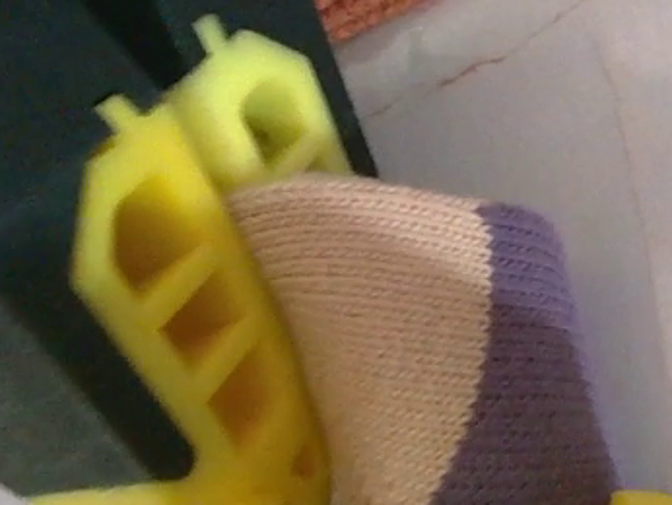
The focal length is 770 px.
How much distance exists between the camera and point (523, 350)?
8.6 cm

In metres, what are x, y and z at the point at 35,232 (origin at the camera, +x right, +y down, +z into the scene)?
(-0.024, -0.002, 0.066)

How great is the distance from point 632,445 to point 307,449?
0.151 feet

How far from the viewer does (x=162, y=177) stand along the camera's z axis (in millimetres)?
76

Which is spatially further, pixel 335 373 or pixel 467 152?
pixel 467 152

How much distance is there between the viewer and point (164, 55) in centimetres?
8.2

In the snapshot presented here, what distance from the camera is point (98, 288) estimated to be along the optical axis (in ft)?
0.23

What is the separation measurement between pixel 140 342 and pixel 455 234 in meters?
0.04

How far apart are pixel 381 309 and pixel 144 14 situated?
0.04 metres

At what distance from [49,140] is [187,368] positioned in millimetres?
26

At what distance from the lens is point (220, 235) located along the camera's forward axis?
0.08m

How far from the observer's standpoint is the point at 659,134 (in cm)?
10.9

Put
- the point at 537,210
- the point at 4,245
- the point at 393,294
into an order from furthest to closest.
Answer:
the point at 537,210 → the point at 393,294 → the point at 4,245

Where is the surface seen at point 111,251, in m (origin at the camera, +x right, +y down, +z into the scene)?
(-0.020, 0.000, 0.074)

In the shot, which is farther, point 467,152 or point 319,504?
point 467,152

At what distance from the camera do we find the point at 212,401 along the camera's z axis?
84mm

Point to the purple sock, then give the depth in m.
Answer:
(478, 424), 0.086 m

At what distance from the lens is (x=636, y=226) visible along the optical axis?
10.9 cm
